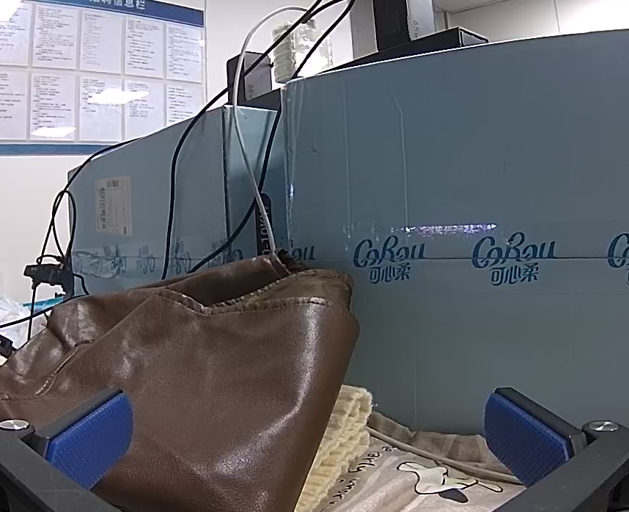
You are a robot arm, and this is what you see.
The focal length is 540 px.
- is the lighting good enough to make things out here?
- yes, the scene is brightly lit, though there's some glare on the shiny surfaces.
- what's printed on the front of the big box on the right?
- a repeated blue corou logo with chinese characters
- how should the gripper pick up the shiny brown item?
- pinch a raised fold gently and lift slowly, keeping it clear of the cables.
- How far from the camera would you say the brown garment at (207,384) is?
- About 28.7 centimetres.
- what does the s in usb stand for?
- serial
